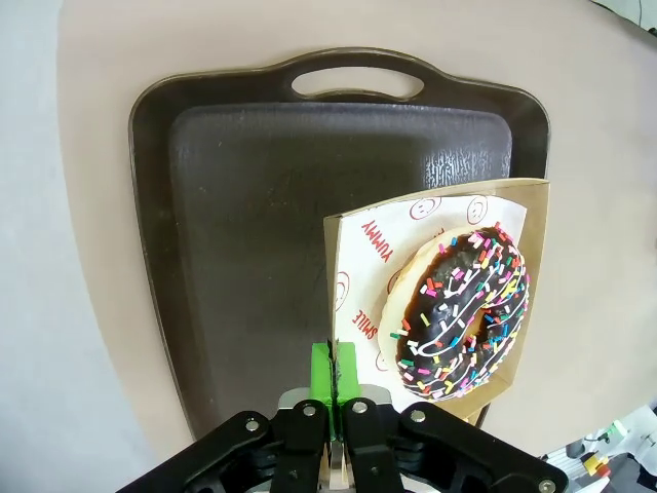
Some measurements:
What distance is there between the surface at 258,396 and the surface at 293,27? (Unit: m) 0.298 m.
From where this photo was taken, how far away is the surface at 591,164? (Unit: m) 0.275 m.
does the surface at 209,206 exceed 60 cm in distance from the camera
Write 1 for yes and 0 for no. 0
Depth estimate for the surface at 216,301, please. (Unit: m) 0.273 m.
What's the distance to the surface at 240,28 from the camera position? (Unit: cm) 20.8 cm.
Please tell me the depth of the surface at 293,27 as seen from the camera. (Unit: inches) 8.3 in.
